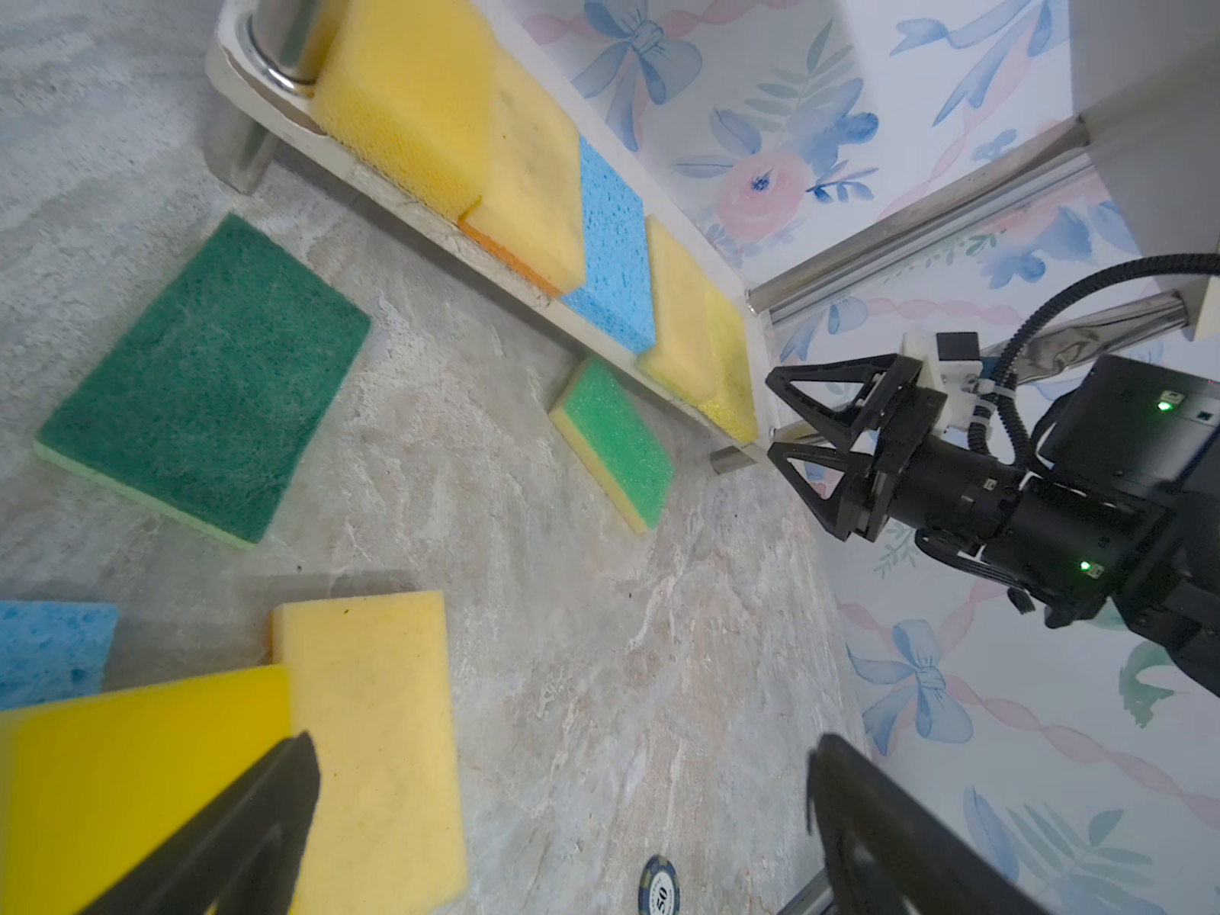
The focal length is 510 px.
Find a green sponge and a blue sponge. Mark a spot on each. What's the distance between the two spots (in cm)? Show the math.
Green sponge: pixel (189, 421), depth ≈ 18.6 cm
Blue sponge: pixel (611, 300), depth ≈ 30.6 cm
Difference across the image ≈ 18.2 cm
Depth difference = 30.6 − 18.6 = 12.0 cm
Straight-line distance = √(difference across the image² + depth difference²) = √(18.2² + 12.0²) = 21.8 cm
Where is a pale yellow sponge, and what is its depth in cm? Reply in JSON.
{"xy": [402, 90], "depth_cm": 20.4}
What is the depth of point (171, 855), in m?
0.065
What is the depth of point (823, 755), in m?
0.090
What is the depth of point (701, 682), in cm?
41.4
